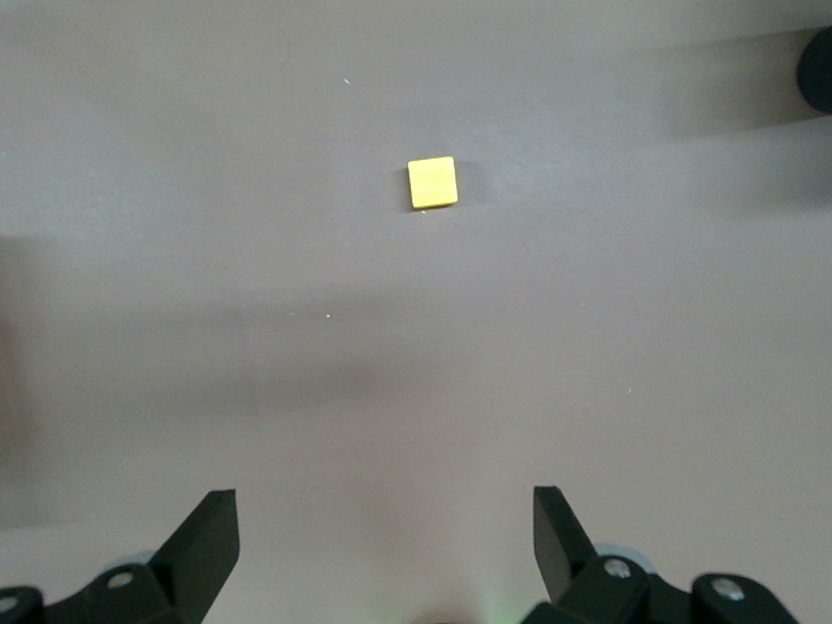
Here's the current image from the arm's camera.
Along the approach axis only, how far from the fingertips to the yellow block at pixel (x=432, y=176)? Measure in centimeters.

Close to 40.7 centimeters.

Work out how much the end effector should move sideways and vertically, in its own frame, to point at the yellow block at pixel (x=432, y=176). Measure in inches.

Shift 1.1 inches to the right and 6.5 inches up.

